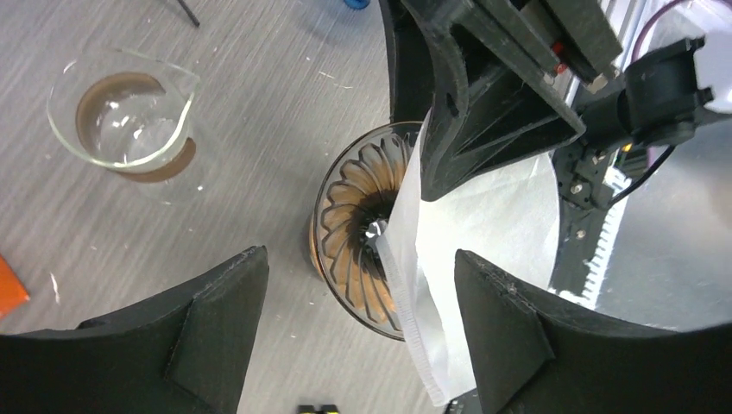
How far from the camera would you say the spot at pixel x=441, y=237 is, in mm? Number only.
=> 178
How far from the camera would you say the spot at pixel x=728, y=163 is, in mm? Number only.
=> 525
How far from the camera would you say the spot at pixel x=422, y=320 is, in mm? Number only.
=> 149
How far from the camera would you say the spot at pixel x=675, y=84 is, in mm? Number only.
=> 328
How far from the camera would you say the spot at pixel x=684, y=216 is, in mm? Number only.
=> 494
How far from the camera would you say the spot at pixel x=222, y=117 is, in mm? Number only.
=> 361
